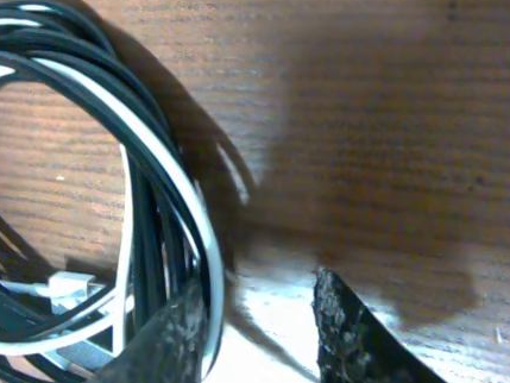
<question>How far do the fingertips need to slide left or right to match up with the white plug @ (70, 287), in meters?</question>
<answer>Left 0.058 meters.</answer>
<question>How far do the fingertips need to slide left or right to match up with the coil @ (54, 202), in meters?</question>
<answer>Left 0.064 meters.</answer>
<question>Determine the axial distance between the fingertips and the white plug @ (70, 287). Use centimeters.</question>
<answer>2.6 centimeters.</answer>
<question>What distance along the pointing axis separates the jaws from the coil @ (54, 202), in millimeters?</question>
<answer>37 millimeters.</answer>
